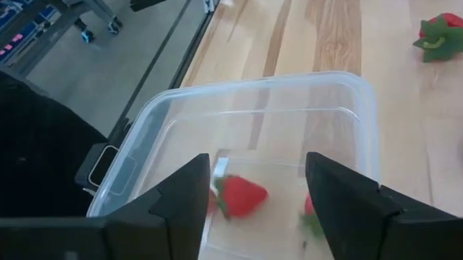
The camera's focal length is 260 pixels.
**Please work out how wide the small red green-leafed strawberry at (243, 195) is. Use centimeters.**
4.4

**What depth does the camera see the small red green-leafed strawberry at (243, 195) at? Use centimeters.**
21.4

